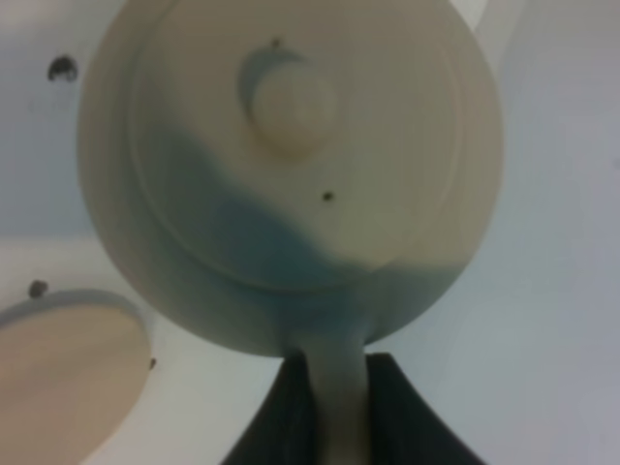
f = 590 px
Which of these two is further from the camera: point (x=604, y=105), the flat beige saucer @ (x=59, y=379)?

point (x=604, y=105)

Which is further off, point (x=50, y=185) or point (x=598, y=338)?

point (x=598, y=338)

Is point (x=547, y=145) more remote from the camera than point (x=25, y=91)?

yep

Say whether point (x=45, y=45) is located less than 10 centimetres from the camera that shot this.

nope

What distance is point (x=472, y=385) from the camera at? Measure in centimeters.

45.7 centimetres

I need the actual distance from the flat beige saucer @ (x=59, y=379) to point (x=604, y=105), not the on-screen one. Measure in centimeters.

33.4 centimetres

